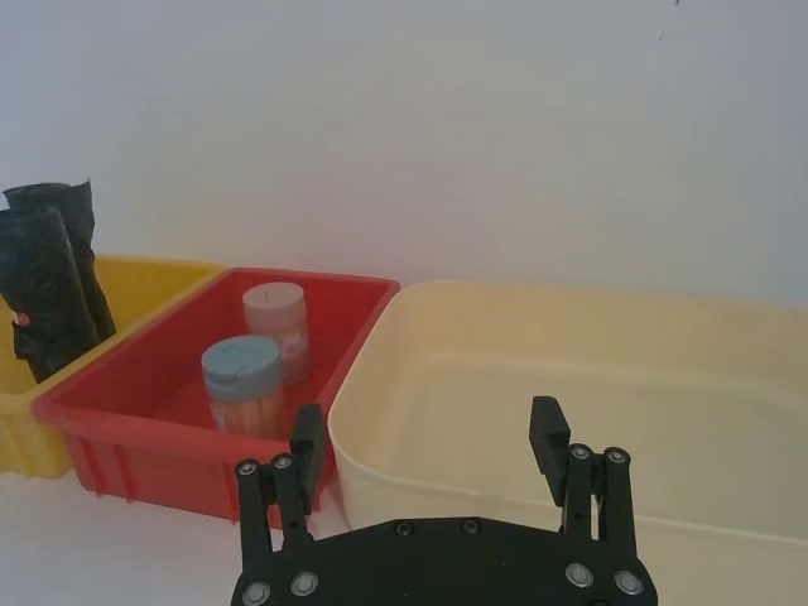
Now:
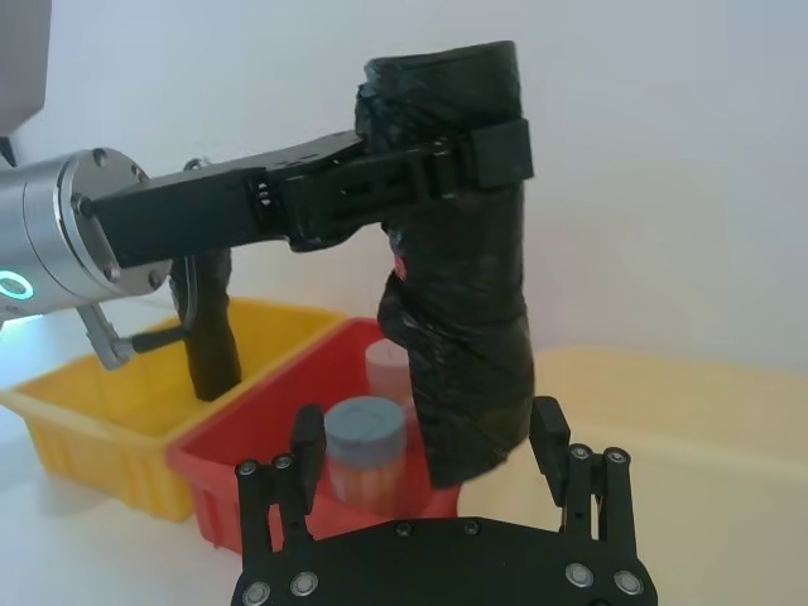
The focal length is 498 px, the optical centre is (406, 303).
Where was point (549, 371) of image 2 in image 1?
[423, 303]
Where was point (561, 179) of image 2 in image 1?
[422, 125]
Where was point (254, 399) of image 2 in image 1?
[128, 349]
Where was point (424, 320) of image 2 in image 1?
moved
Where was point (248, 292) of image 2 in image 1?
[116, 248]
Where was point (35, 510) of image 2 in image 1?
out of view
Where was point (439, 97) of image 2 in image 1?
moved
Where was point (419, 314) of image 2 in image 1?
moved
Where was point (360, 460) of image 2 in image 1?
[238, 392]
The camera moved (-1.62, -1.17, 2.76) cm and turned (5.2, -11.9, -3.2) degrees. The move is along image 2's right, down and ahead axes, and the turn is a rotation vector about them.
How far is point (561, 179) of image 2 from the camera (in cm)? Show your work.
In image 1: (422, 125)
Lens distortion: small
With the camera's turn undone = (422, 125) rotated by (-5.2, 11.9, 3.2) degrees = (535, 174)
Parallax in x = 535 − 561 = -26 px
Pixels from centre = 535 − 406 = 129 px
Depth = (focal length × move right − pixels from centre × move ahead) / parallax = (498 × (-1.62) − 129 × 2.76) / (-26) = (-806.76 − 356.04) / (-26) = -1162.8 / (-26) = 44.7 cm
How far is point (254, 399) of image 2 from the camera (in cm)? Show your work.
In image 1: (128, 349)
Lens distortion: small
With the camera's turn undone = (128, 349) rotated by (-5.2, 11.9, 3.2) degrees = (246, 377)
Parallax in y = 377 − 399 = -22 px
Pixels from centre = 377 − 303 = 74 px
Depth = (focal length × move down − pixels from centre × move ahead) / parallax = (498 × (-1.17) − 74 × 2.76) / (-22) = (-582.66 − 204.24) / (-22) = -786.9 / (-22) = 35.8 cm
